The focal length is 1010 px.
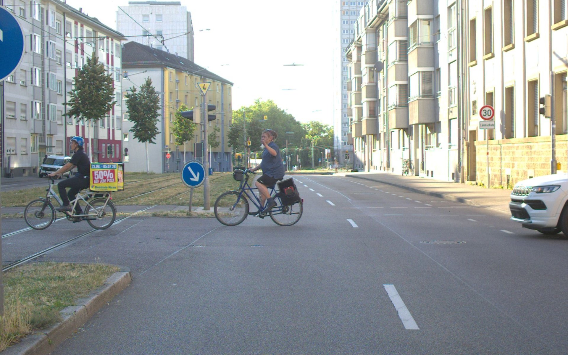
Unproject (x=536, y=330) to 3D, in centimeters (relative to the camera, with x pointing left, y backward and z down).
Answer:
(-224, -895, 137)

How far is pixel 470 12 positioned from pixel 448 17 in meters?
5.77

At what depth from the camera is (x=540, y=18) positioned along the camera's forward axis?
3481 cm

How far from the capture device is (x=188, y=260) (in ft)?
46.2

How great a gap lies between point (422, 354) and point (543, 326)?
1809 mm

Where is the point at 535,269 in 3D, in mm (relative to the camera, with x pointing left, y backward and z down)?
(-3358, -13460, 1256)

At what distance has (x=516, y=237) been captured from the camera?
18530mm

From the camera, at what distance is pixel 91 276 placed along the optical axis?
11352 millimetres

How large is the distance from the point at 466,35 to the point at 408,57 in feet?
55.1

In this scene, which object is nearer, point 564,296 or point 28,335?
point 28,335

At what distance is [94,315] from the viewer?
360 inches

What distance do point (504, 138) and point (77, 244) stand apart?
1027 inches

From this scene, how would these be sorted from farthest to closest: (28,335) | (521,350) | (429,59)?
(429,59) → (521,350) → (28,335)

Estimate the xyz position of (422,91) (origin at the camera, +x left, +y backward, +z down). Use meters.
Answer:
(-7.68, -55.60, -4.50)

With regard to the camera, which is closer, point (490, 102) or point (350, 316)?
point (350, 316)

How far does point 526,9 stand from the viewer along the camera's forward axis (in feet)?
118

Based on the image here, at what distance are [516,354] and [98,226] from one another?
45.1ft

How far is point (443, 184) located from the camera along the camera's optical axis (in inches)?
1797

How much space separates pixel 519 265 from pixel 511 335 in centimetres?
531

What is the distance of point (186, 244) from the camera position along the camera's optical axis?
1672 centimetres

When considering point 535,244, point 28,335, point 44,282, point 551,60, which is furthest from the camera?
point 551,60

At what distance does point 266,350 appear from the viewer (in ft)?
25.8

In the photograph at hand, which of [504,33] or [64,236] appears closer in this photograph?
[64,236]
